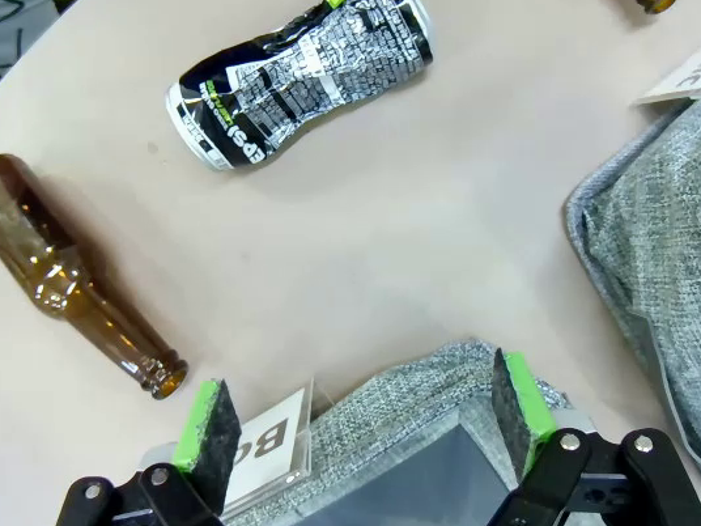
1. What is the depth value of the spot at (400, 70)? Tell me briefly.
About 0.221m.
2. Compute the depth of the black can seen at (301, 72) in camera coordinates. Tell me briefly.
0.212m, roughly.
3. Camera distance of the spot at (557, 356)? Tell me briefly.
Looks like 0.227m.
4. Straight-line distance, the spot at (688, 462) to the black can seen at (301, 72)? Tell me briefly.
It's about 0.301m.
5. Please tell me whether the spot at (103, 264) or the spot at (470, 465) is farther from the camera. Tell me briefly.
The spot at (103, 264) is deeper.
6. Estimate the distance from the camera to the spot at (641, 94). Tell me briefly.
0.227m, roughly.
